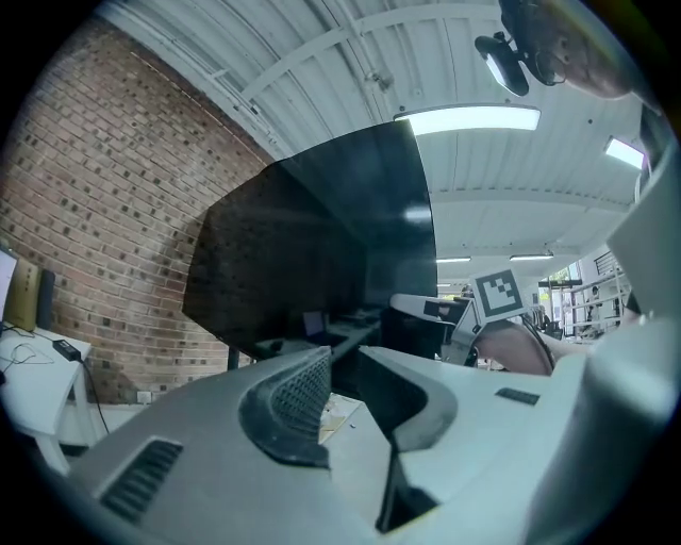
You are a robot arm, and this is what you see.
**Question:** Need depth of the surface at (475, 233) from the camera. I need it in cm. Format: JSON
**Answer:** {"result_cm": 256.2}

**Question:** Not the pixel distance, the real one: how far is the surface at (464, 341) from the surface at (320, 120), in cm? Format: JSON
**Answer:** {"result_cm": 194.4}

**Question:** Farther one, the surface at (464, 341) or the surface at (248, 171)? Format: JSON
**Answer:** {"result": "surface at (248, 171)"}

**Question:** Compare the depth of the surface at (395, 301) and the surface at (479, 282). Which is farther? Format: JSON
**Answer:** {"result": "surface at (395, 301)"}

